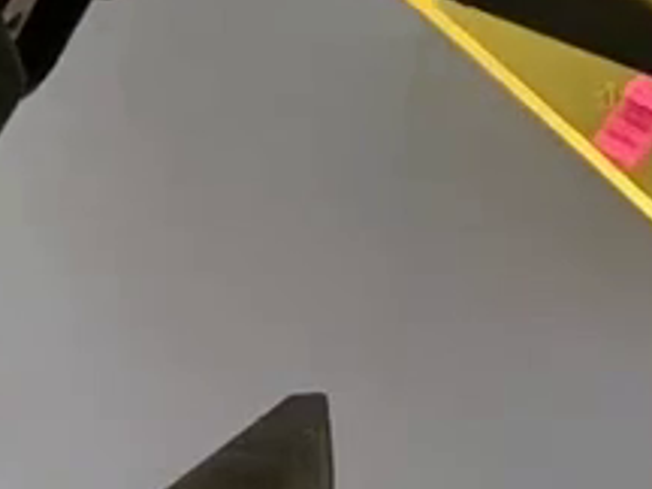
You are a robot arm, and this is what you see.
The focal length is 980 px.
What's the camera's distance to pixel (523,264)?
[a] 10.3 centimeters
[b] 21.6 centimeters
[b] 21.6 centimeters
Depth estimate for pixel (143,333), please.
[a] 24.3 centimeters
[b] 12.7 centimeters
[a] 24.3 centimeters
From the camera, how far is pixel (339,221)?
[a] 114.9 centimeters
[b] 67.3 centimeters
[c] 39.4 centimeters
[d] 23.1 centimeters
[d] 23.1 centimeters
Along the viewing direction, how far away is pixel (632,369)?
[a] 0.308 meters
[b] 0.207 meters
[b] 0.207 meters
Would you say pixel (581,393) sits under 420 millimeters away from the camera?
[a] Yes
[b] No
[a] Yes
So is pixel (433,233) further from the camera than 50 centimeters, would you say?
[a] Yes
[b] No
[b] No
